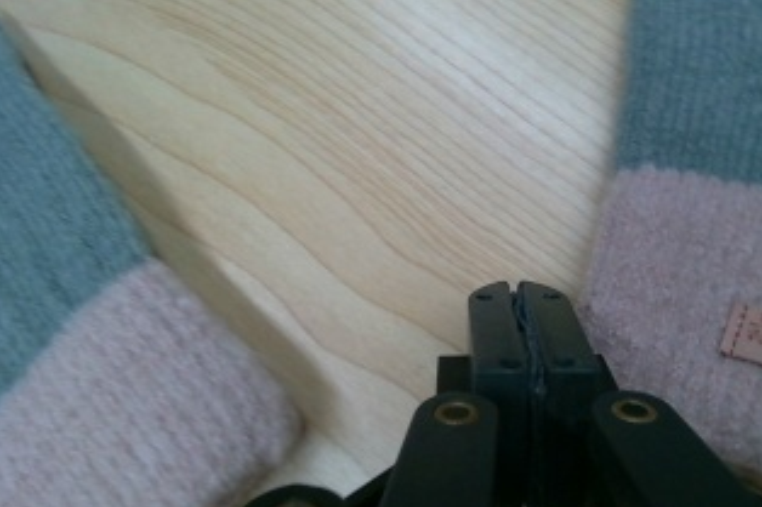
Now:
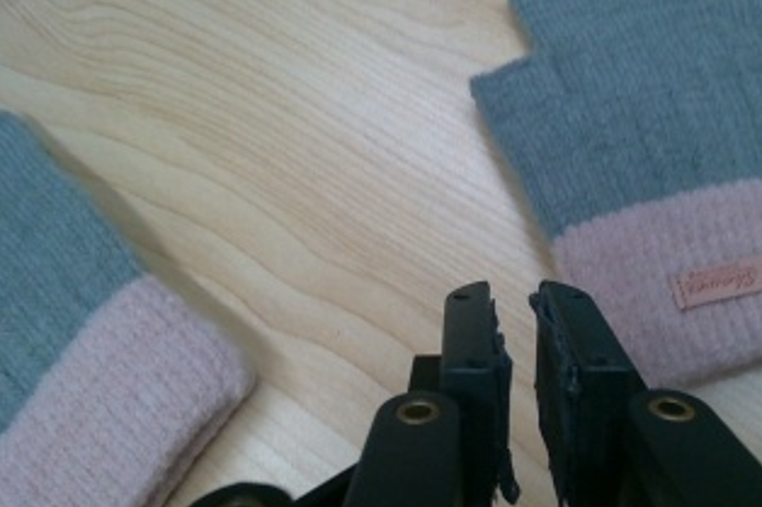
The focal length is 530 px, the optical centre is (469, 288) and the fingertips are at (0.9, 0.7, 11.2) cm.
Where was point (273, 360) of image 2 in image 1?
[324, 396]
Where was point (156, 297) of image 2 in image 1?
[164, 297]
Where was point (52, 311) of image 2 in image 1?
[19, 302]
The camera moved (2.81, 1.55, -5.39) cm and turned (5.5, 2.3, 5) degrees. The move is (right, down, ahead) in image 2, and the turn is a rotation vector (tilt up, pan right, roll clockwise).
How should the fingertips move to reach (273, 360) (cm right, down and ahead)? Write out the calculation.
In image 1: (324, 396)
Lens distortion: small
Corrected for the turn = (324, 396) rotated by (-5.5, -2.3, -5) degrees = (309, 466)
Parallax in y = 466 - 360 = 106 px
Pixels from centre = 466 - 288 = 178 px
Depth = (focal length * move down - pixels from centre * move ahead) / parallax = (530 * 1.55 - 178 * (-5.39)) / 106 = (821.5 - (-959.42)) / 106 = 1780.92 / 106 = 16.8 cm
Right of the camera = (x - centre x) * depth / focal length = (273 - 469) * 16.8 / 530 = -6.2 cm
Down from the camera = (y - centre y) * depth / focal length = (360 - 288) * 16.8 / 530 = 2.3 cm
Offset = (right, down, depth) - fingertips = (-6.2, 2.3, 16.8) - (0.9, 0.7, 11.2) = (-7.1, 1.6, 5.6) cm
Is that point where the fingertips would close? no
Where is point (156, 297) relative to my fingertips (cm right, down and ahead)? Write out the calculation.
In image 1: (164, 297)
Lens distortion: small
Corrected for the turn = (164, 297) rotated by (-5.5, -2.3, -5) degrees = (136, 377)
Parallax in y = 377 - 297 = 80 px
Pixels from centre = 377 - 288 = 89 px
Depth = (focal length * move down - pixels from centre * move ahead) / parallax = (530 * 1.55 - 89 * (-5.39)) / 80 = (821.5 - (-479.71)) / 80 = 1301.21 / 80 = 16.3 cm
Right of the camera = (x - centre x) * depth / focal length = (156 - 469) * 16.3 / 530 = -9.6 cm
Down from the camera = (y - centre y) * depth / focal length = (297 - 288) * 16.3 / 530 = 0.3 cm
Offset = (right, down, depth) - fingertips = (-9.6, 0.3, 16.3) - (0.9, 0.7, 11.2) = (-10.5, -0.4, 5.1) cm
Is that point where the fingertips would close? no
